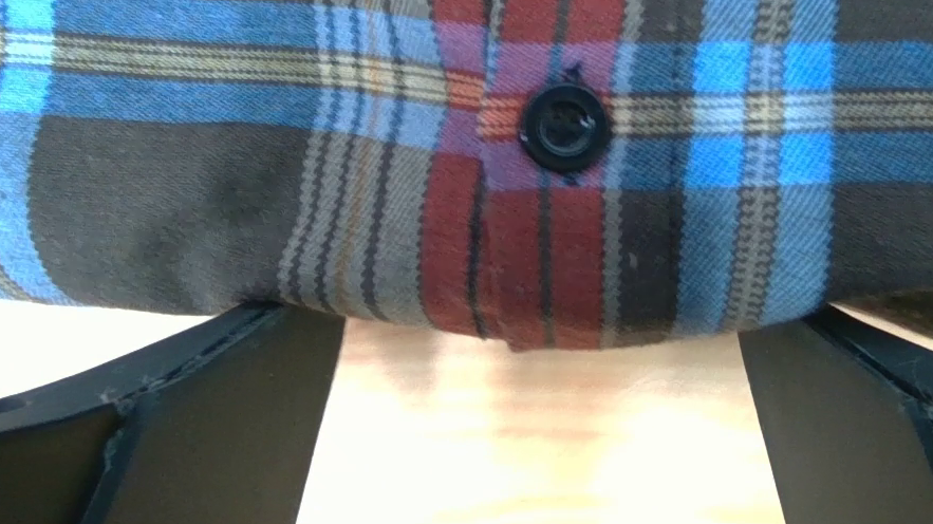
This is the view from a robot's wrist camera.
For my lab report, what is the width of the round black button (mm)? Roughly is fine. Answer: 14 millimetres
